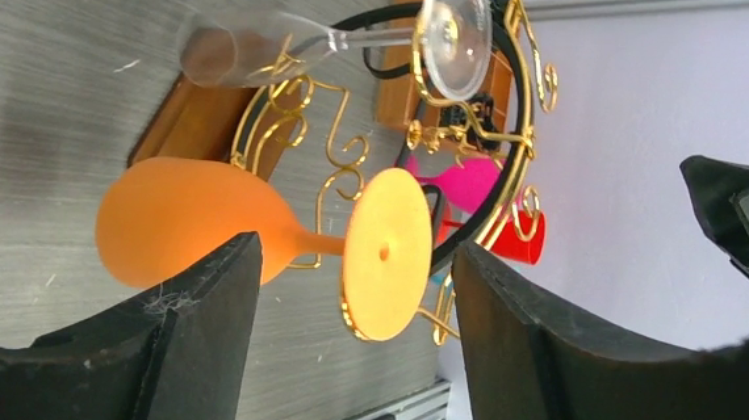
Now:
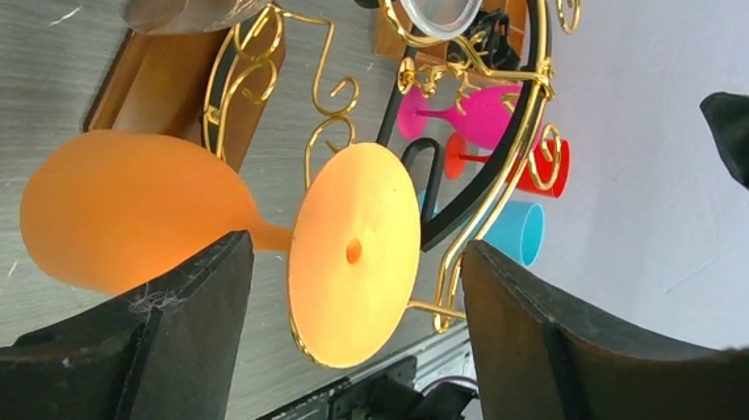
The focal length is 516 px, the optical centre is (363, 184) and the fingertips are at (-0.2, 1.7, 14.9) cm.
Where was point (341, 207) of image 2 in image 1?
[379, 214]
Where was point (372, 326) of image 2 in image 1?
[397, 311]
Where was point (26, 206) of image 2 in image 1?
[104, 213]
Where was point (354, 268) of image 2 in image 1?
[384, 264]
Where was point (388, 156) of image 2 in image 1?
[412, 182]
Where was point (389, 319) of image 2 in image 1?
[408, 309]
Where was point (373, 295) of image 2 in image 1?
[397, 289]
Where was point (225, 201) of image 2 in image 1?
[271, 215]
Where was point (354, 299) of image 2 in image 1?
[384, 288]
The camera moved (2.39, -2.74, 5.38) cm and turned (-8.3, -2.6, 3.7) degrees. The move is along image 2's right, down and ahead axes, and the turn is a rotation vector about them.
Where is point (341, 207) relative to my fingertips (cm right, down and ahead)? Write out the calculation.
In image 1: (379, 214)
Lens distortion: small
Corrected for the turn = (379, 214) rotated by (8.3, 2.6, -3.7) degrees = (402, 137)
Parallax in y = 137 − 207 = -70 px
Pixels from centre = 137 − 184 = -47 px
Depth = (focal length × move down − pixels from centre × move ahead) ÷ parallax = (516 × (-2.74) − (-47) × 5.38) ÷ (-70) = (-1413.84 − (-252.86)) ÷ (-70) = -1160.98 ÷ (-70) = 16.6 cm
Right of the camera = (x − centre x) × depth ÷ focal length = (341 − 363) × 16.6 ÷ 516 = -0.7 cm
Down from the camera = (y − centre y) × depth ÷ focal length = (207 − 184) × 16.6 ÷ 516 = 0.7 cm
From the fingertips = (right, down, depth) − fingertips = (-0.7, 0.7, 16.6) − (-0.2, 1.7, 14.9) = (-0.5, -1.0, 1.7) cm
Is that point where the fingertips would close? no
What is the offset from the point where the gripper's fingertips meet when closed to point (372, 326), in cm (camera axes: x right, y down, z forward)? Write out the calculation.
In image 1: (397, 311)
Lens distortion: small
Corrected for the turn = (397, 311) rotated by (8.3, 2.6, -3.7) degrees = (425, 231)
Parallax in y = 231 − 326 = -95 px
Pixels from centre = 231 − 184 = 47 px
Depth = (focal length × move down − pixels from centre × move ahead) ÷ parallax = (516 × (-2.74) − 47 × 5.38) ÷ (-95) = (-1413.84 − 252.86) ÷ (-95) = -1666.7 ÷ (-95) = 17.5 cm
Right of the camera = (x − centre x) × depth ÷ focal length = (372 − 363) × 17.5 ÷ 516 = 0.3 cm
Down from the camera = (y − centre y) × depth ÷ focal length = (326 − 184) × 17.5 ÷ 516 = 4.8 cm
From the fingertips = (right, down, depth) − fingertips = (0.3, 4.8, 17.5) − (-0.2, 1.7, 14.9) = (0.5, 3.1, 2.6) cm
Is that point where the fingertips would close? no
